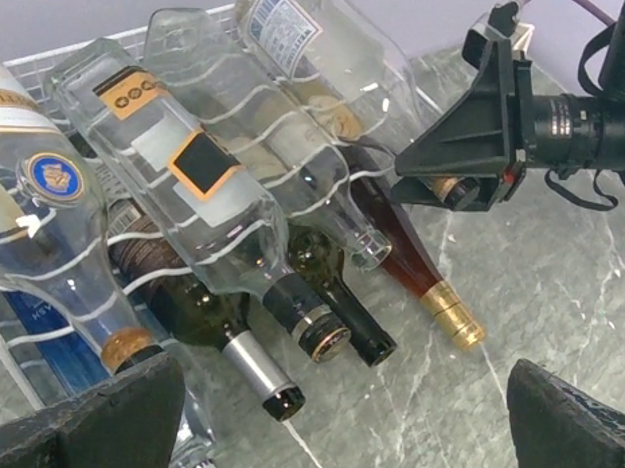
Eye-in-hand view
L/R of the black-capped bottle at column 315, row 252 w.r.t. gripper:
left
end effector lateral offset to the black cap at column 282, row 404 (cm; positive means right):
-6
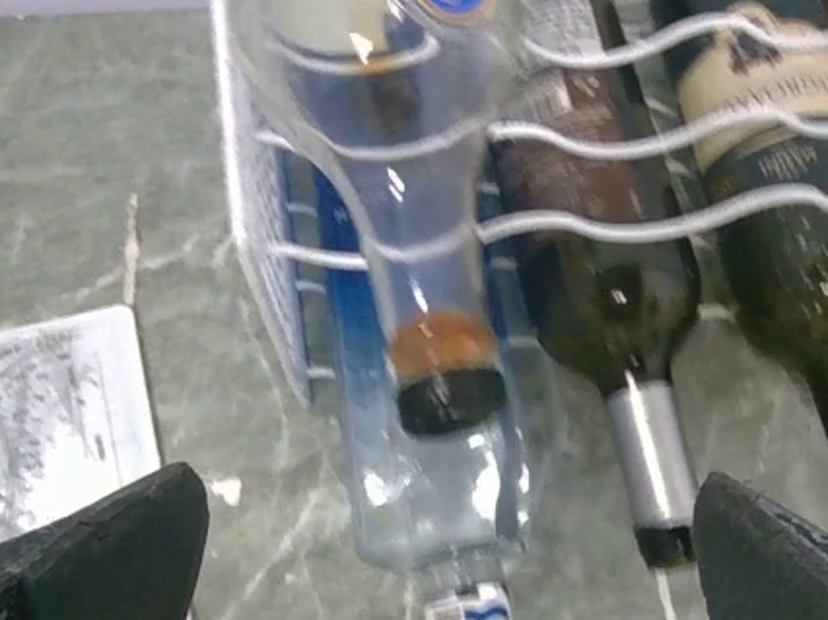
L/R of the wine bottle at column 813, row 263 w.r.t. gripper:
right
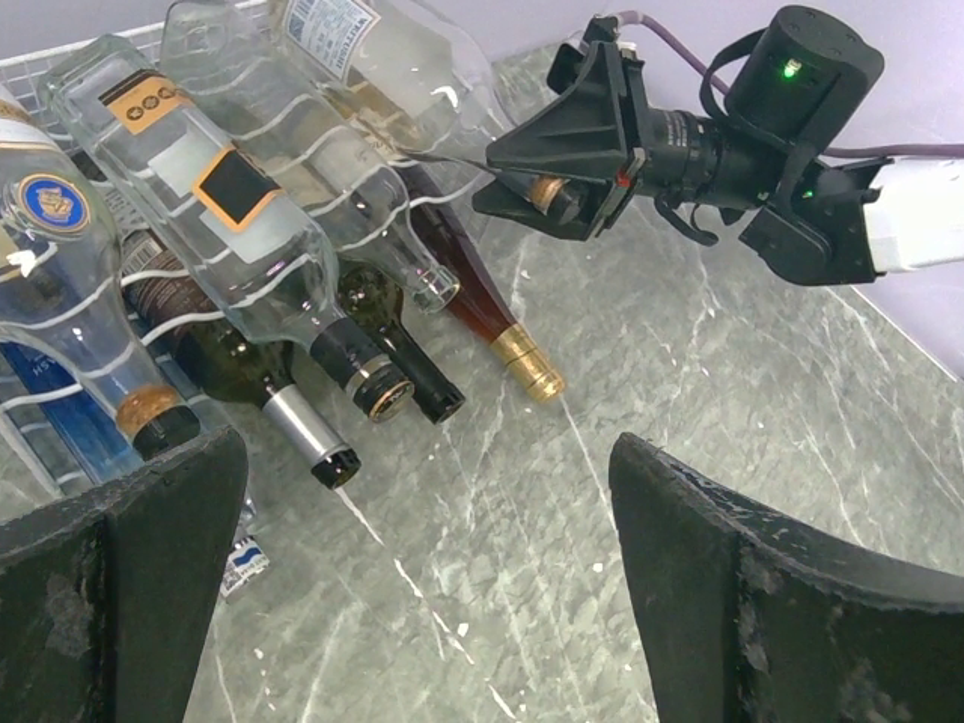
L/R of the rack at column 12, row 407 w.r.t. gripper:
left
